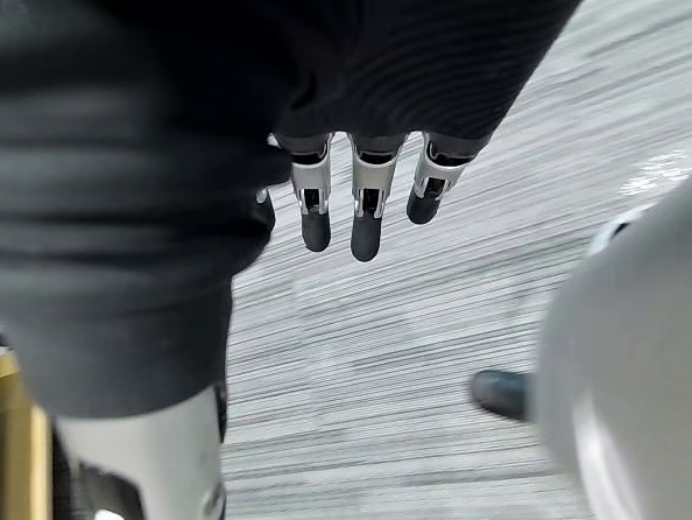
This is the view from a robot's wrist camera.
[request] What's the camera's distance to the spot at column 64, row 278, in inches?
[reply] 1.6 inches
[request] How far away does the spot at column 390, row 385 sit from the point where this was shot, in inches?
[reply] 21.8 inches
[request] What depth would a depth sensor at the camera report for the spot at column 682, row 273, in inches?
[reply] 6.3 inches
